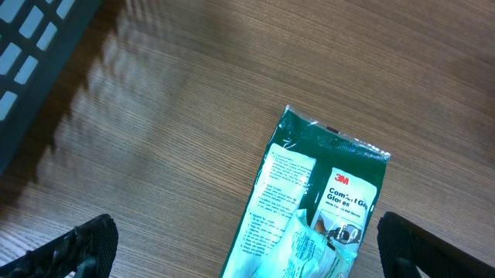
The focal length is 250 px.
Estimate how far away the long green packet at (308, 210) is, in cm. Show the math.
Actual size ≈ 12.9 cm
Endpoints: (251, 190), (365, 231)
Size in the image = √((365 - 251)² + (231 - 190)²) = 121 px
Distance from the camera = focal length · actual size / size in the image = 250 · 12.9 / 121 = 26.7 cm
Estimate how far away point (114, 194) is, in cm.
26.1
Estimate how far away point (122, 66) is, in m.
0.285
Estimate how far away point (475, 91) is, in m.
0.321
